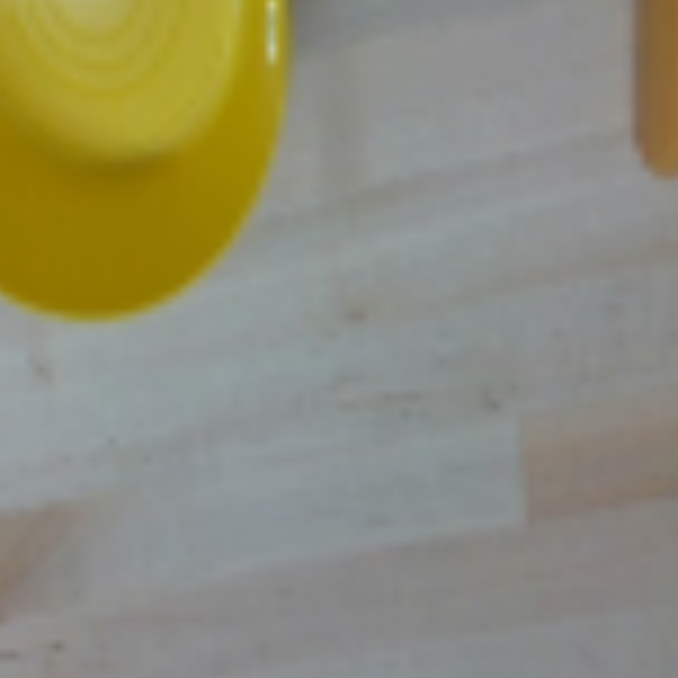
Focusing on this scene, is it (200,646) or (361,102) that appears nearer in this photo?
(361,102)

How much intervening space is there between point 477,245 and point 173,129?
101 mm

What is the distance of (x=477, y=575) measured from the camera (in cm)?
40.3

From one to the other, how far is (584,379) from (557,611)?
2.87 inches

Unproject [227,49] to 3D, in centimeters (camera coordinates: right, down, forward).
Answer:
(-3.3, -6.4, 32.1)

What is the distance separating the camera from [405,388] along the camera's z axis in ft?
1.222

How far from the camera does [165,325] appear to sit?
0.359 m

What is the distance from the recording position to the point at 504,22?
32.7 centimetres

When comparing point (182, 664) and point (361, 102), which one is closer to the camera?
point (361, 102)

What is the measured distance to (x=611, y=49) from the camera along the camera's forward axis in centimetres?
33.2

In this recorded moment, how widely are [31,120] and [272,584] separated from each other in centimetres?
15.3

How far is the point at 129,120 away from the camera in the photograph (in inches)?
12.88

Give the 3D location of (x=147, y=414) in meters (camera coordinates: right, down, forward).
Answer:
(-0.065, 0.019, 0.371)

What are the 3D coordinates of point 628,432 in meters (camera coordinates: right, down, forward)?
(0.099, 0.024, 0.384)

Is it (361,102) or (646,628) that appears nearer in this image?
(361,102)

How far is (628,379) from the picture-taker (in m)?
0.376

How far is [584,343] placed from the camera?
0.370m

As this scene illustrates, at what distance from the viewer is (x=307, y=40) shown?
0.325 meters

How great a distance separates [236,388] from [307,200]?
2.23 inches

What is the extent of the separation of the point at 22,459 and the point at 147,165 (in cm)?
9.9
